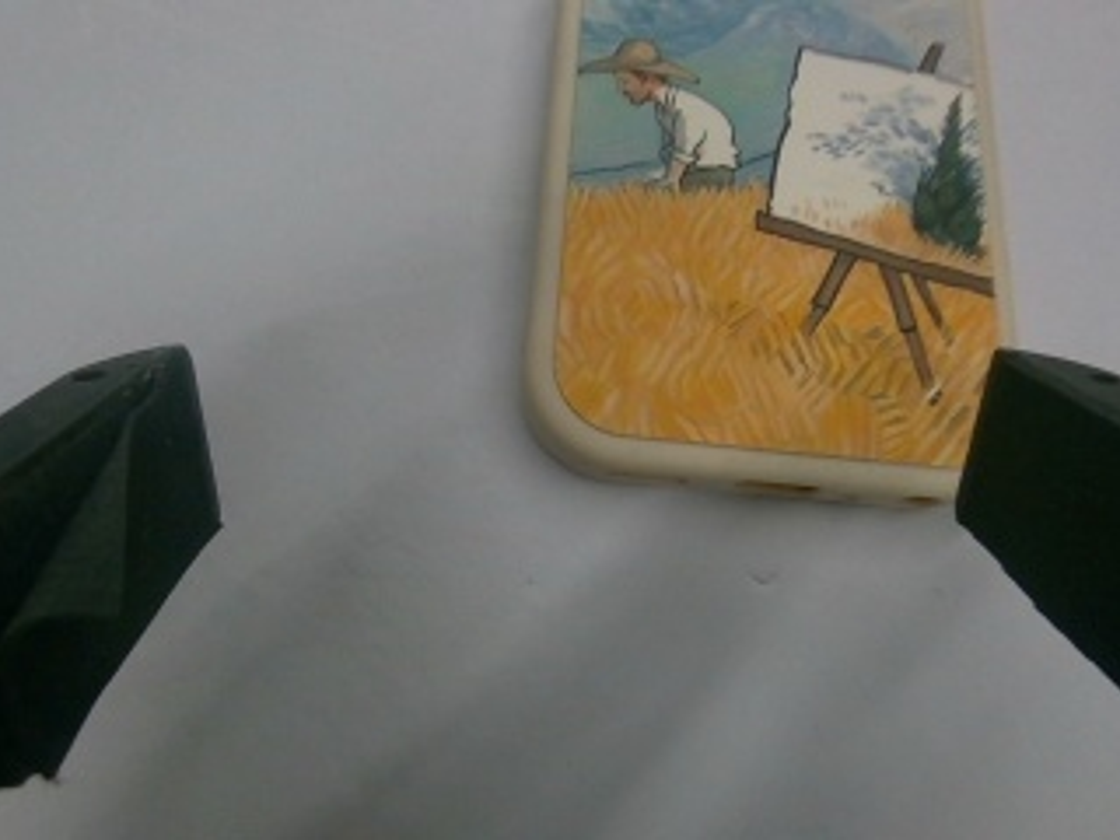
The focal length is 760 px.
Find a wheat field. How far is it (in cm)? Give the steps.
Position in the image: (694, 365)
Edges: (562, 298), (994, 341)
Size in the image = sqrt((994 - 562)^2 + (341 - 298)^2) = 434 px
Real size ≈ 7.0 cm
Distance = focal length * real size / size in the image = 760 * 7.0 / 434 = 12.3 cm
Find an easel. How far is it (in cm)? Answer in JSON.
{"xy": [904, 271], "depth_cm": 12.3}
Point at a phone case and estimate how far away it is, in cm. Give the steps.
Position in the image: (771, 295)
Edges: (540, 250), (999, 250)
Size in the image = 999 - 540 = 459 px
Real size ≈ 7.7 cm
Distance = focal length * real size / size in the image = 760 * 7.7 / 459 = 12.7 cm
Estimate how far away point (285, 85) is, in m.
0.135
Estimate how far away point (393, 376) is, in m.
0.122
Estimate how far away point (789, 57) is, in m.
0.133
